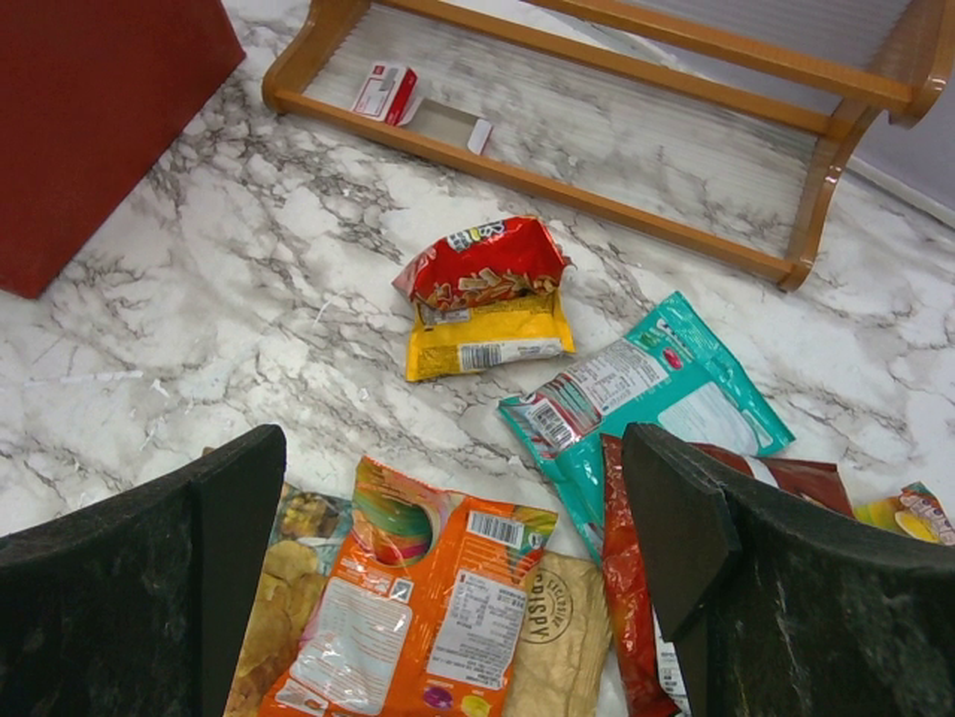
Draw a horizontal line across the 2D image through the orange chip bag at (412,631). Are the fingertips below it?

Nope

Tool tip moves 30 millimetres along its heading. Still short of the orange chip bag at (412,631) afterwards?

Nope

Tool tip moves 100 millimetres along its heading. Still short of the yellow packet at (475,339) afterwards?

Yep

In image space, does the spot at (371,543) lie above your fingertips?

Nope

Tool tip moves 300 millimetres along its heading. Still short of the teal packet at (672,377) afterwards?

Nope

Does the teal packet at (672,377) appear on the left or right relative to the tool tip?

Right

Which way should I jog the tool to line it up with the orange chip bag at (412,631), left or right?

Left

